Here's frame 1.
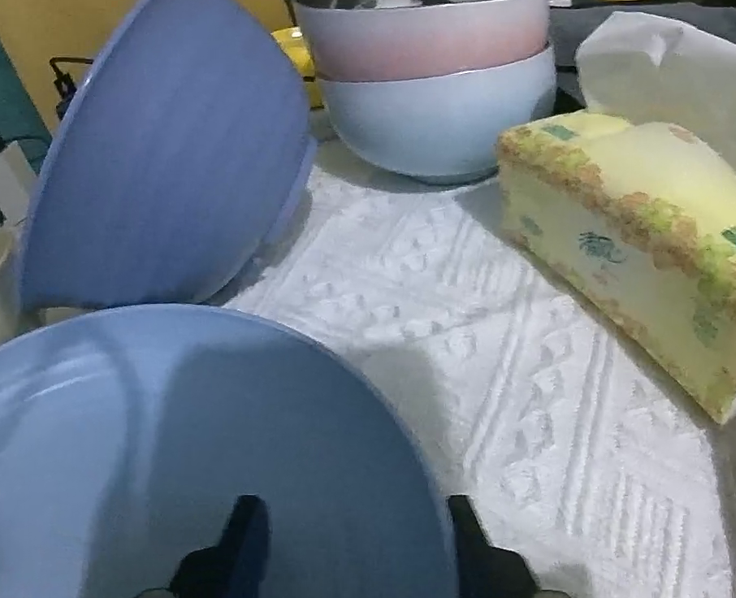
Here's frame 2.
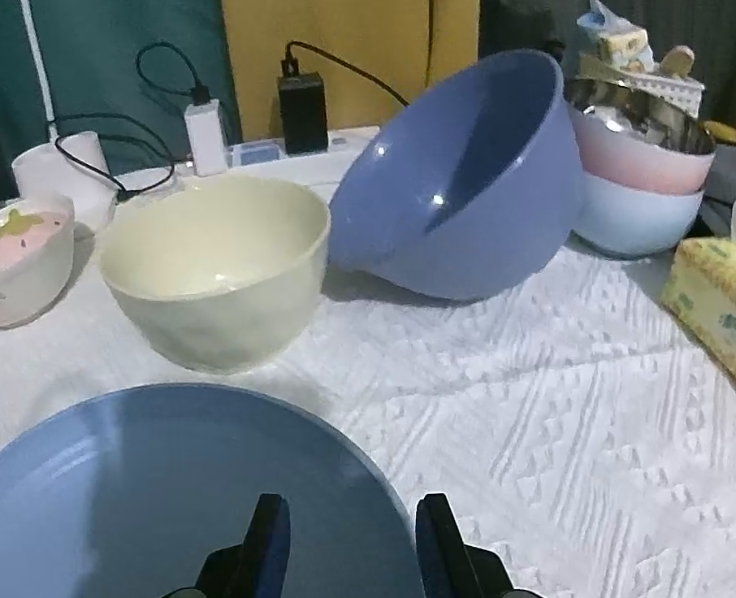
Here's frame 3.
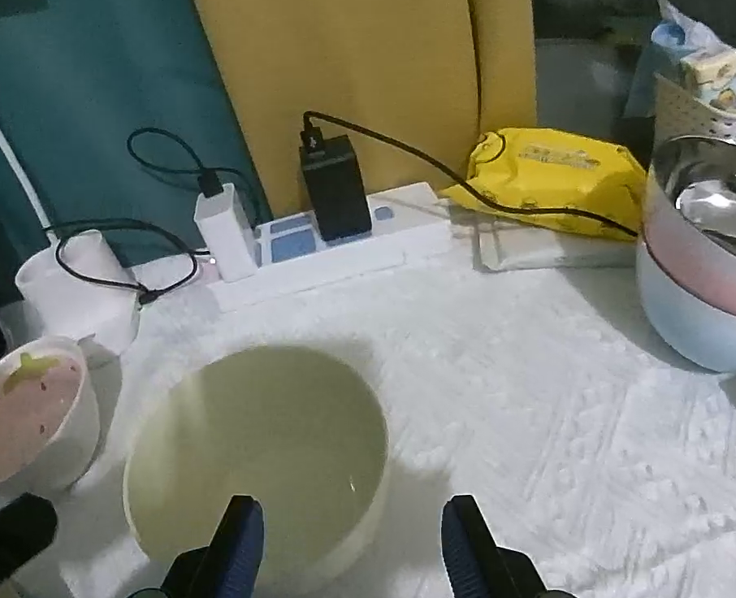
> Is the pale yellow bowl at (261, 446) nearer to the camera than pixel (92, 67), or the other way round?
pale yellow bowl at (261, 446)
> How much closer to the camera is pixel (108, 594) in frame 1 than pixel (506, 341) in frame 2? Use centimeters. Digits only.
15.1
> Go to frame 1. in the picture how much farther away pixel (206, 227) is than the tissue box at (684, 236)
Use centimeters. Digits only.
4.6
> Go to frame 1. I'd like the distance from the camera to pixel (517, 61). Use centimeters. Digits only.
18.7
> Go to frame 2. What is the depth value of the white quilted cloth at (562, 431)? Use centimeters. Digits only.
21.4
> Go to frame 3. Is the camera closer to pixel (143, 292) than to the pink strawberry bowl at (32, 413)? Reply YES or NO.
NO
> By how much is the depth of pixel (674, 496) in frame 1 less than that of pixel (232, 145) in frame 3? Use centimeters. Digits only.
28.6
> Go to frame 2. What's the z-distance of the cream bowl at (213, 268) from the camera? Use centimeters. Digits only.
29.9
